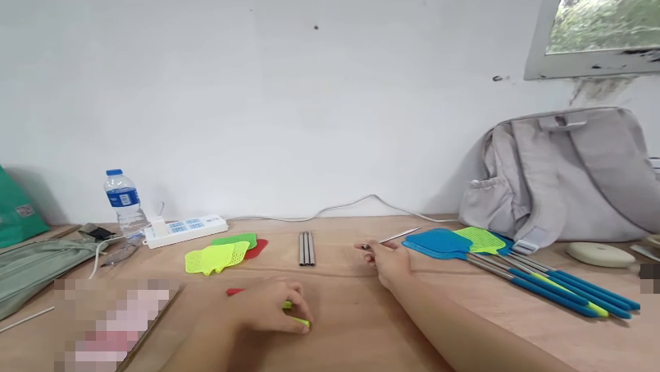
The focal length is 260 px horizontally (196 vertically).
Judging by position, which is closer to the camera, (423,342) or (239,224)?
(423,342)

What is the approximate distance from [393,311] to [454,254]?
23.5 centimetres

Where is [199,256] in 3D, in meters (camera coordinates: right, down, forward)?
(-0.272, 0.195, 0.499)

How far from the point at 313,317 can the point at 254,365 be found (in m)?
0.103

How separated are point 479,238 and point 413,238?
12.6 cm

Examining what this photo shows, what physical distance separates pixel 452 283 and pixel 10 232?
40.53 inches

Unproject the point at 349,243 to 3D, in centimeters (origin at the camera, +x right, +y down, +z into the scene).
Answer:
(3.7, 16.8, 58.9)

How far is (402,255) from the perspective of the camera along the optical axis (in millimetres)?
450

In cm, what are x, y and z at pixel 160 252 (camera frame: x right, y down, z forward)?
(-38.2, 19.7, 52.2)

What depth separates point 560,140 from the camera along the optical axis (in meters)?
0.697

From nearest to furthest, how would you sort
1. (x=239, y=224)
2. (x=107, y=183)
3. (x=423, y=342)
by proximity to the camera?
(x=423, y=342), (x=107, y=183), (x=239, y=224)

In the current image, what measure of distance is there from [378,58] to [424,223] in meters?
0.529

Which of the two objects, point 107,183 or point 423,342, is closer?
point 423,342

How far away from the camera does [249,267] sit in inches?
18.59

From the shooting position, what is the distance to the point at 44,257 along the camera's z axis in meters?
0.414

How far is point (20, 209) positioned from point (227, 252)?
0.622 meters

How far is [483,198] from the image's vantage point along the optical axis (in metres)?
0.655

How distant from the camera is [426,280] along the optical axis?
473 mm

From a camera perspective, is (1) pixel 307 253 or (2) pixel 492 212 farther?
(2) pixel 492 212

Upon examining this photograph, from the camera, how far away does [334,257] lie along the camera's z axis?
52.7 centimetres

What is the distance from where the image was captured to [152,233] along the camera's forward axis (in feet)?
1.791

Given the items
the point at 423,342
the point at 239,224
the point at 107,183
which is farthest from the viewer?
the point at 239,224

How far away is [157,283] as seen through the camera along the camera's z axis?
16.37 inches
